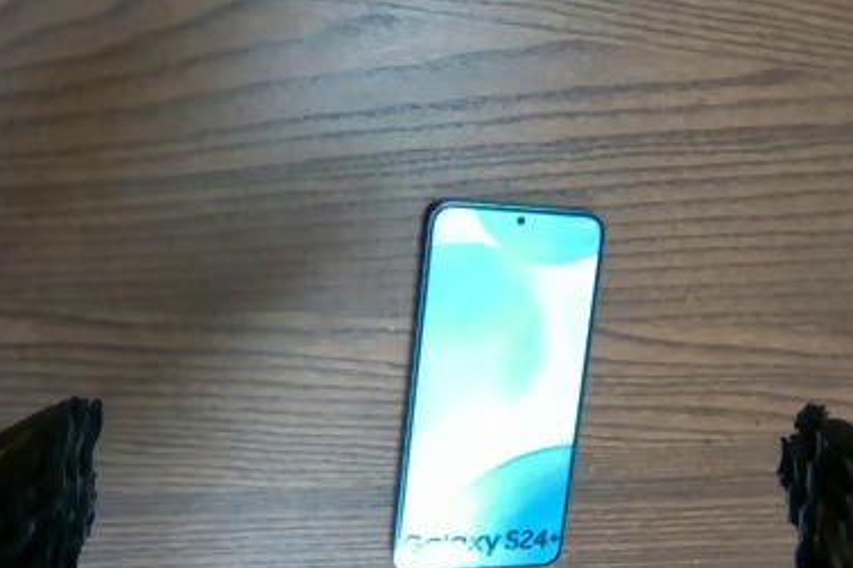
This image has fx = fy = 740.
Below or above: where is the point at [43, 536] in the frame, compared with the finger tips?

The point at [43, 536] appears below the finger tips in the frame.

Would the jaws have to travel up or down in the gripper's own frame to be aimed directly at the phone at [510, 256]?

Move the gripper down.

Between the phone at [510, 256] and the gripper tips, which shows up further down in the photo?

In the photo, the gripper tips appear further down.

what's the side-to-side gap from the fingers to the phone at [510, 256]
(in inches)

1.0in to the right, approximately.

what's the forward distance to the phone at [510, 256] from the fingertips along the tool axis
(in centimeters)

Looks like 18.4cm.

